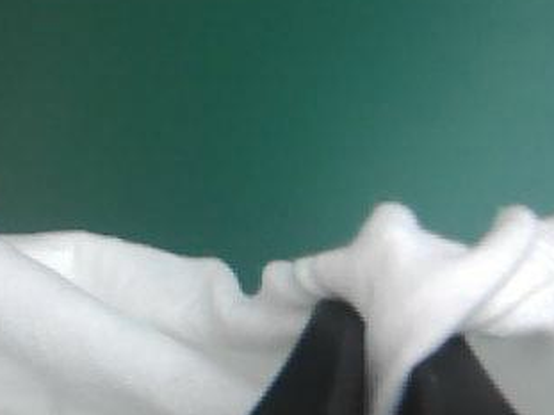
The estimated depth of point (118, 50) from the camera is 44.0 cm.
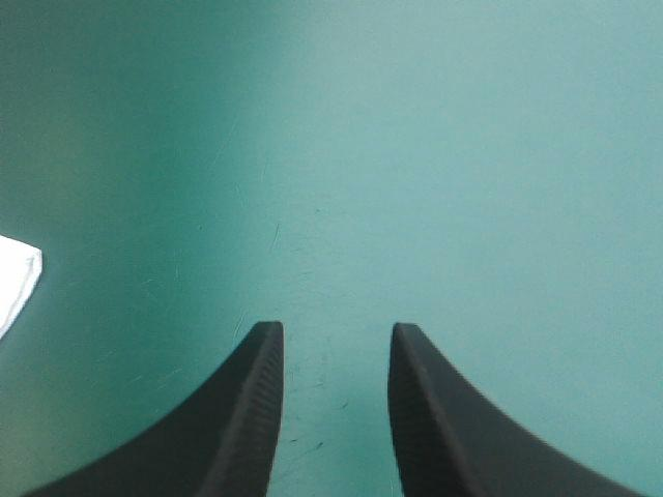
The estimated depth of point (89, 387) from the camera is 39.5 cm.
